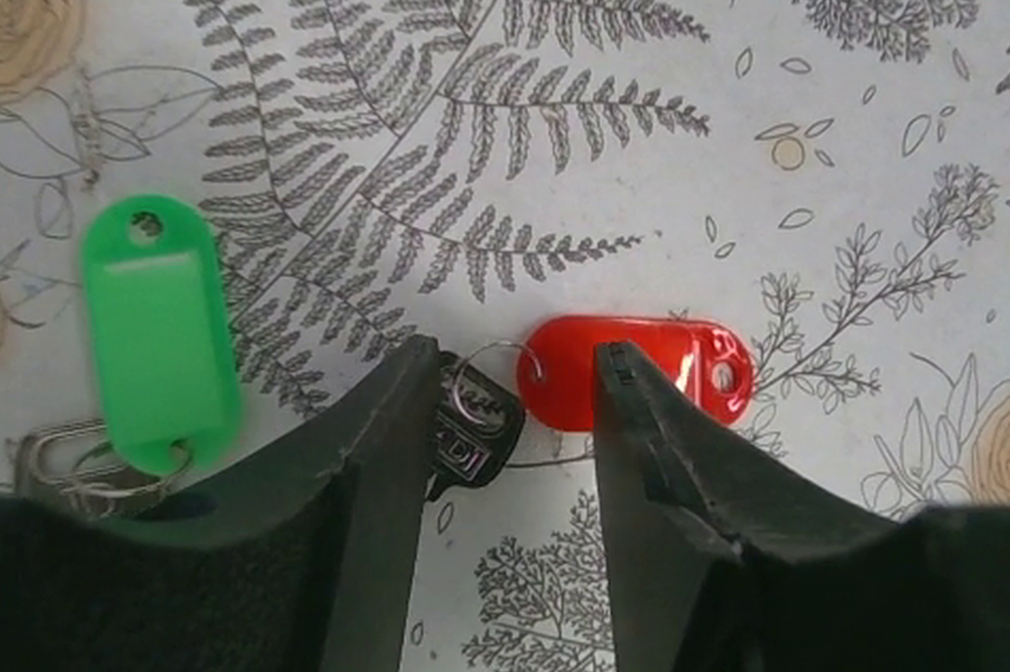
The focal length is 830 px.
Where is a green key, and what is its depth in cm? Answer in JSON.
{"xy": [149, 260], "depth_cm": 14.4}
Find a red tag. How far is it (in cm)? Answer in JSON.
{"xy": [698, 356], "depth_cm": 16.4}
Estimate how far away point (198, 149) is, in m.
0.150
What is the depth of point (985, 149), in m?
0.187
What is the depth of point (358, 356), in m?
0.153
